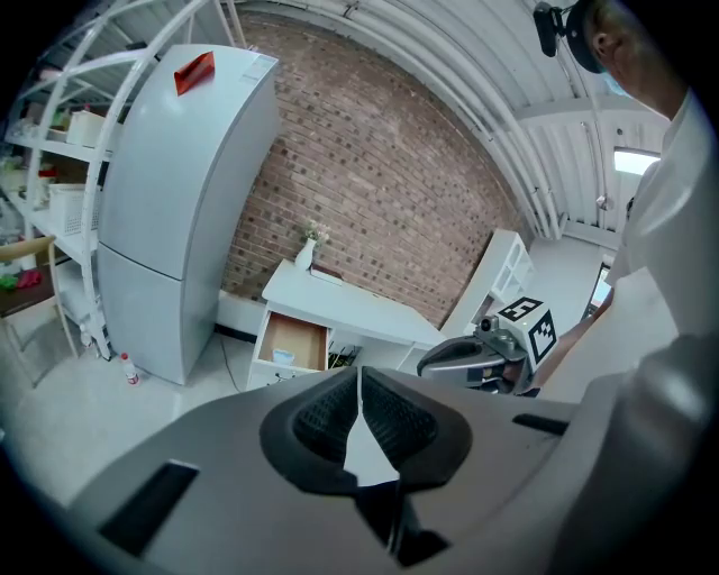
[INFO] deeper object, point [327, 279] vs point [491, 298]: point [491, 298]
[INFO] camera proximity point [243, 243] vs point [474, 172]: point [243, 243]
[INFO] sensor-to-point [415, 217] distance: 4.7 feet
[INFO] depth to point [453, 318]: 6.3 feet
